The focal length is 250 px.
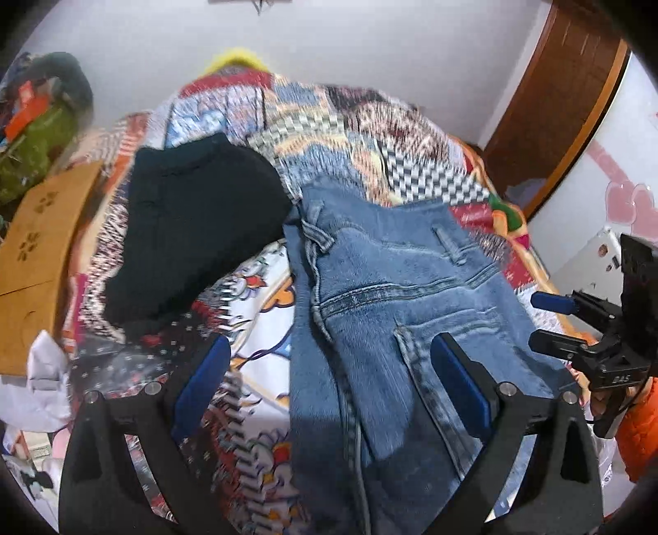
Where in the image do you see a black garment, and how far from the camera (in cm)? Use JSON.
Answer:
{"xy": [193, 222], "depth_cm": 26.3}

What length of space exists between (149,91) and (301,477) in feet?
5.208

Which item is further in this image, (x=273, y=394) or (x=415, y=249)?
(x=415, y=249)

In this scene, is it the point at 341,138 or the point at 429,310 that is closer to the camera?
the point at 429,310

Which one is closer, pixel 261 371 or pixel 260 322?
pixel 261 371

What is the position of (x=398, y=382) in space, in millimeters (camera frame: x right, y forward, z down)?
(38, 125, 65)

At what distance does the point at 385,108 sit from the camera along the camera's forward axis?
0.511 meters

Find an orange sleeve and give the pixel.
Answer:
(640, 436)

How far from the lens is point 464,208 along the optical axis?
0.441 metres

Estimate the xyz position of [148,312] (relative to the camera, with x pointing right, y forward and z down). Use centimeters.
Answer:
(-20.0, 22.3, 5.2)

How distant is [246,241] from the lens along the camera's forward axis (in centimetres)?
23.9

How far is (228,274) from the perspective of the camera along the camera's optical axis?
242 millimetres

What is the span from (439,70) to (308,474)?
2.024 m

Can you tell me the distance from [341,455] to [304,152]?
1.179ft

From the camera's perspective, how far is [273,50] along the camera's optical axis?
94.3cm

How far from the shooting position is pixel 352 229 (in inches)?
7.01

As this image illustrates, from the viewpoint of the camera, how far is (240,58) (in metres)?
0.908

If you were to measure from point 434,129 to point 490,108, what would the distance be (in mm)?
1956

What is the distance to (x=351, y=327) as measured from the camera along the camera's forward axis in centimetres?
14.5
